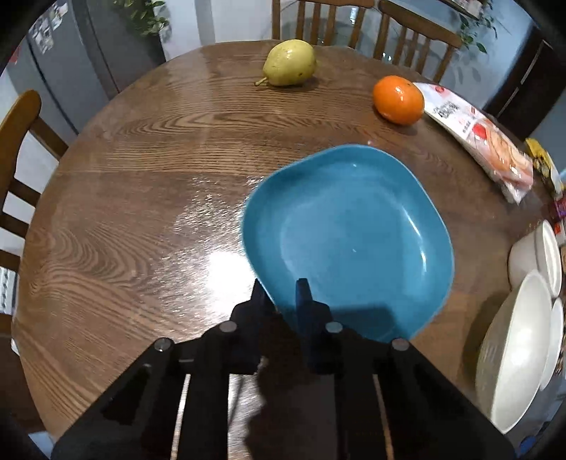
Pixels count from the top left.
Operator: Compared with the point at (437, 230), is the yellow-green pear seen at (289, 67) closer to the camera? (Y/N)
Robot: N
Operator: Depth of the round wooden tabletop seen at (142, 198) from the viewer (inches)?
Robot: 6.0 in
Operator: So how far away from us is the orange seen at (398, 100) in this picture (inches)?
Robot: 6.7 in
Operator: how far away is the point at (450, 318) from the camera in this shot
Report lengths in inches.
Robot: 5.0 in
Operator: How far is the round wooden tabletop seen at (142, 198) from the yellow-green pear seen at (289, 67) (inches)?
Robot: 7.7 in
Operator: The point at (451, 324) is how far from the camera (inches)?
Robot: 5.0 in
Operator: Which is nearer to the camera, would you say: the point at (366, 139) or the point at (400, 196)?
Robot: the point at (400, 196)
